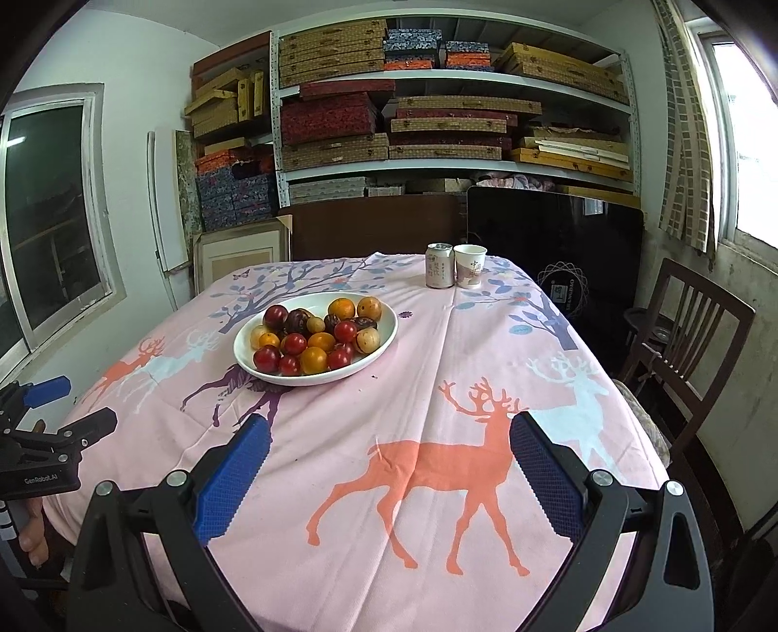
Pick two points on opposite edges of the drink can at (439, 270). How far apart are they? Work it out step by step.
Physical size ≈ 9.9 cm
Endpoints: (438, 243), (440, 288)
Size in the image = √((440 - 438)² + (288 - 243)²) = 45 px
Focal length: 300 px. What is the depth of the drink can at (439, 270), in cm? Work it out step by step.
Depth = focal length × physical size / size in the image = 300 × 9.9 / 45 = 66.0 cm
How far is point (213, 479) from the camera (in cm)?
6.6
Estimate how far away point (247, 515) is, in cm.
20.9
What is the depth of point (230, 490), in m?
0.073
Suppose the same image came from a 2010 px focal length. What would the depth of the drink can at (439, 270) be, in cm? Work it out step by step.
Depth = focal length × physical size / size in the image = 2010 × 9.9 / 45 = 442.2 cm
